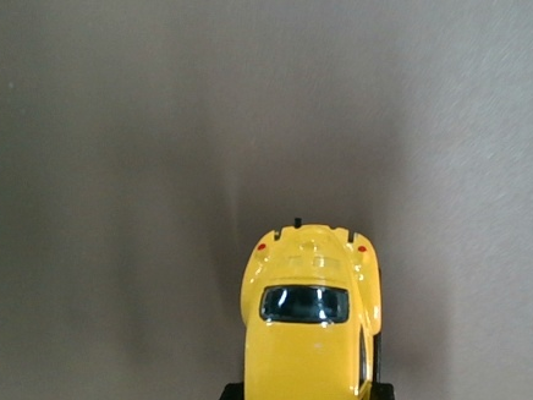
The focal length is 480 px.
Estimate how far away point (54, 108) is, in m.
0.168
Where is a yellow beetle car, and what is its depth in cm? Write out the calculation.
Pixel: (311, 286)
Edges: (245, 369), (375, 369)
Apparent size = 375 - 245 = 130 px
Real size ≈ 4.1 cm
Depth = focal length * real size / apparent size = 480 * 4.1 / 130 = 15.1 cm
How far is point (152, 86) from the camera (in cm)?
16.4
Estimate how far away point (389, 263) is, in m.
0.170
